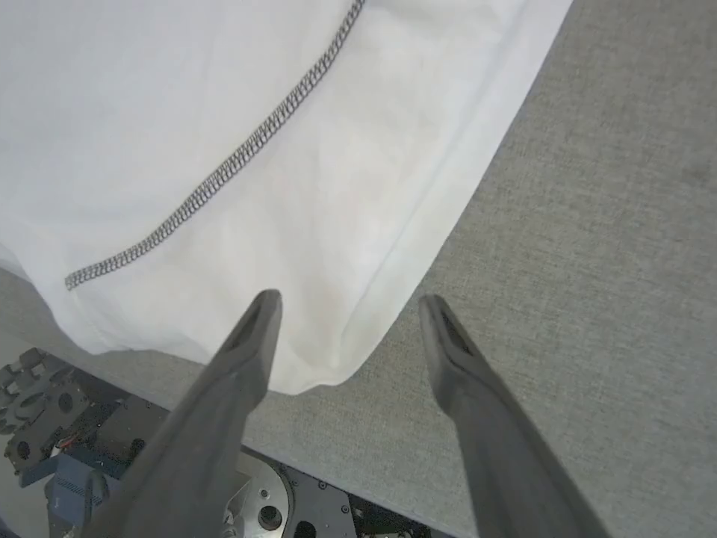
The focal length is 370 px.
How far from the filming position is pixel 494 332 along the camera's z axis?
13.1cm

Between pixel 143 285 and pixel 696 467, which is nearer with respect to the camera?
pixel 696 467

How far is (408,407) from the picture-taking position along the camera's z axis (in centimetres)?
14.1

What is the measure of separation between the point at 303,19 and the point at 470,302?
0.125 meters

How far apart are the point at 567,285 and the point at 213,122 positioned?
14.7 cm

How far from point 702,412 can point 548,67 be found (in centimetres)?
12.1

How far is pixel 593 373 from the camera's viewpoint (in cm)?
12.4

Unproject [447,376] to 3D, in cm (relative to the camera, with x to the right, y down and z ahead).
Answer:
(2.0, 2.4, 8.4)

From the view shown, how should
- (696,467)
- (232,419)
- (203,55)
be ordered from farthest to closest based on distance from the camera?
(203,55), (696,467), (232,419)

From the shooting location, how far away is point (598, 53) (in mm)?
123

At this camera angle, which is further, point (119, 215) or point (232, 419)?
point (119, 215)

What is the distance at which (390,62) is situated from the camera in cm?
13.4

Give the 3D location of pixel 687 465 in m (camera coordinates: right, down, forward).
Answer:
(0.104, 0.062, 0.119)

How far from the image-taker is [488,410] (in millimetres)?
74

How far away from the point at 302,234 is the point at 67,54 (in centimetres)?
15.1

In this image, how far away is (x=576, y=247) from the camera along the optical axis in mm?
125

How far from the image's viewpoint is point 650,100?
121 millimetres

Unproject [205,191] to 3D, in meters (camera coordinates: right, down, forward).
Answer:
(-0.064, -0.033, 0.151)

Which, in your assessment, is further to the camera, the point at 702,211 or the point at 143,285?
the point at 143,285

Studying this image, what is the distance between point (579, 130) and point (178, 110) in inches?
6.06

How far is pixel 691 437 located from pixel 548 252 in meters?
0.073

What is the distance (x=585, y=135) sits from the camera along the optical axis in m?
0.124

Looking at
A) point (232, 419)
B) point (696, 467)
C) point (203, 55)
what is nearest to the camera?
point (232, 419)
